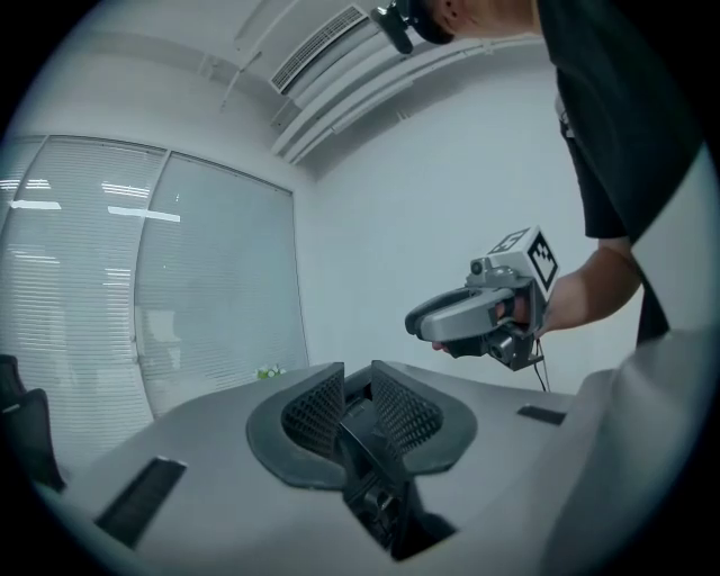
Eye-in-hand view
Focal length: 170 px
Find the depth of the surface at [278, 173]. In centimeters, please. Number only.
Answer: 132.0
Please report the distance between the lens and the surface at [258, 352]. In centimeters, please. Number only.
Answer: 97.7
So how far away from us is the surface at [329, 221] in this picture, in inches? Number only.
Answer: 58.7
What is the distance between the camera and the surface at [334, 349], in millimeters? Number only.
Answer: 1355
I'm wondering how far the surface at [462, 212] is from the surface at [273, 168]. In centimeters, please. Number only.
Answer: 160.5
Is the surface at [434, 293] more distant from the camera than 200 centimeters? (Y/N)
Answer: N.
